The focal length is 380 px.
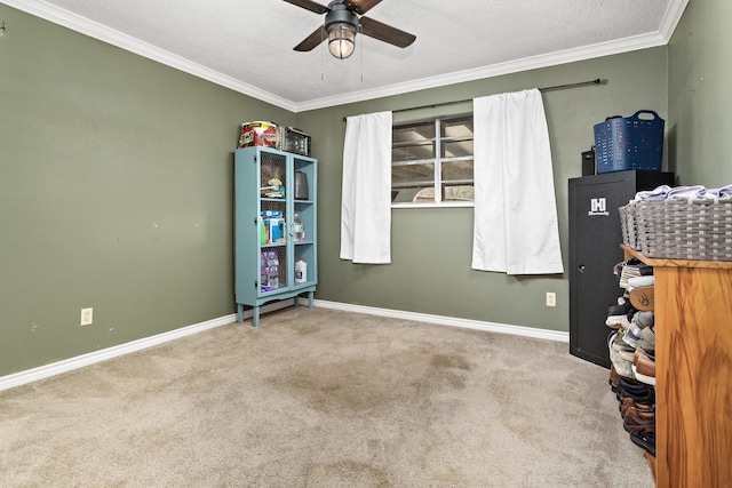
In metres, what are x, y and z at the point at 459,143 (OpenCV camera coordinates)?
(0.94, -1.02, 3.84)

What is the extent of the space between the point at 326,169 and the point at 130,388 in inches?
117

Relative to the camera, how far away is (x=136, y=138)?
3053mm

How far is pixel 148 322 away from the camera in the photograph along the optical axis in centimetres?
314

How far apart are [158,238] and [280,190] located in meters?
1.25

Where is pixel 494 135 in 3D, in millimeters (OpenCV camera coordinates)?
(1180, -996, 3475)

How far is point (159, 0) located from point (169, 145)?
3.82 feet

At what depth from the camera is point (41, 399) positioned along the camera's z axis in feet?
7.22

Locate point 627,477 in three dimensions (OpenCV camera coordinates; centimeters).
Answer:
(104, 93, 151)

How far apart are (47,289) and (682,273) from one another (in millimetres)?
3483

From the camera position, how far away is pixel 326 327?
12.1ft

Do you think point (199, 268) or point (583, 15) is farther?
point (199, 268)

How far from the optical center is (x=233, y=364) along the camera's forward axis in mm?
2734

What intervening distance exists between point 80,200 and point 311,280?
2.31 meters

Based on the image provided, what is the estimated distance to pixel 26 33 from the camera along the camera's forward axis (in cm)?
245

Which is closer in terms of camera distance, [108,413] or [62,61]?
[108,413]

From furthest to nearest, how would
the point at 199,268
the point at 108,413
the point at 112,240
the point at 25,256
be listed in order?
the point at 199,268
the point at 112,240
the point at 25,256
the point at 108,413

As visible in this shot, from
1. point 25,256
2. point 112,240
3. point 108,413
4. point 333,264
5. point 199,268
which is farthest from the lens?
point 333,264

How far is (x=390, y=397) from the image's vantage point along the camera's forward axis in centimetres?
223

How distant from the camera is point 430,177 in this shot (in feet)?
13.0

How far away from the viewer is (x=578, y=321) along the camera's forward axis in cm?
281

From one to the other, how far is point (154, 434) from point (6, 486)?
1.70 feet

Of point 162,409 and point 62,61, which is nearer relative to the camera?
point 162,409
